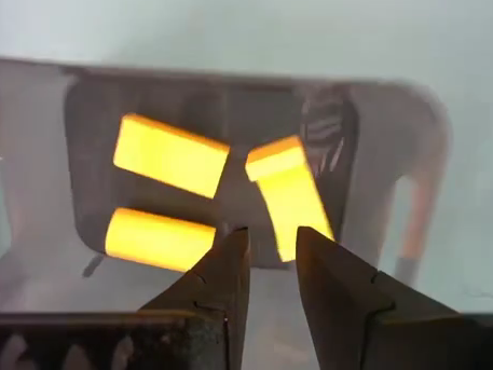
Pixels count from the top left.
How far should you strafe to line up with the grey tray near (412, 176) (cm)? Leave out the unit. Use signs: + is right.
9.1
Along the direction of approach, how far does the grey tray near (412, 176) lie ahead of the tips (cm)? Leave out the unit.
10.1
